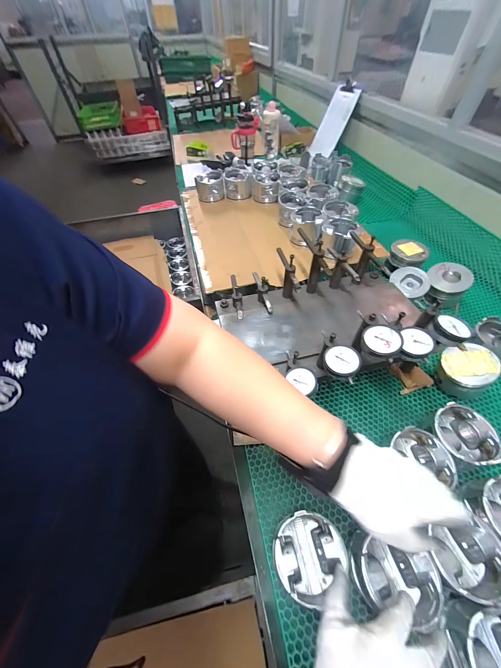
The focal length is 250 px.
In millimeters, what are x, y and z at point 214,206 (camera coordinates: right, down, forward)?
(-141, -493, 955)

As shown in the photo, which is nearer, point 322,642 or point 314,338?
point 322,642

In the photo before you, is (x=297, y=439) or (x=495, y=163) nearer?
(x=297, y=439)

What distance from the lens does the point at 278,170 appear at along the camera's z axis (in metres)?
0.953

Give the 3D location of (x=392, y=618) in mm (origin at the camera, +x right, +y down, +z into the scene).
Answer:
(160, 320, 278)

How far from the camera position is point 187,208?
99.8 centimetres

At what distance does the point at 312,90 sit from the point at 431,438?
2279mm

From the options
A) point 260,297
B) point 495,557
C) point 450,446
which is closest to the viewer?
point 495,557

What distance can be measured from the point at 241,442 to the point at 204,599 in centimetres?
29.0

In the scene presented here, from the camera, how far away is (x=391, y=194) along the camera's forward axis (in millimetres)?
1095

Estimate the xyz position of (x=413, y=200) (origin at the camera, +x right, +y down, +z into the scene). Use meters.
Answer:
(0.677, -0.556, 1.028)

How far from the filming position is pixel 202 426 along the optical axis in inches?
52.94

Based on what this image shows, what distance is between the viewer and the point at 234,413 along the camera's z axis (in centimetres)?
26.9

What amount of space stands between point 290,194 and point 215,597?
3.492 feet

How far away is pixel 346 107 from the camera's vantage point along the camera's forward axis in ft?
4.377

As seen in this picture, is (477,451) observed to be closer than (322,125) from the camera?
Yes

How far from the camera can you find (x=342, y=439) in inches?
10.15

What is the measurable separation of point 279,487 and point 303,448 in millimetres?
275

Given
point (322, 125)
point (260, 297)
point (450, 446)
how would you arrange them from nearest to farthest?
1. point (450, 446)
2. point (260, 297)
3. point (322, 125)

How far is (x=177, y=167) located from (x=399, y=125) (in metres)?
1.215

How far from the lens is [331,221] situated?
72.3 centimetres

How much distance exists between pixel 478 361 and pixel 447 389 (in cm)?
9.9

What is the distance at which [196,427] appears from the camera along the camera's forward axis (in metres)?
1.343
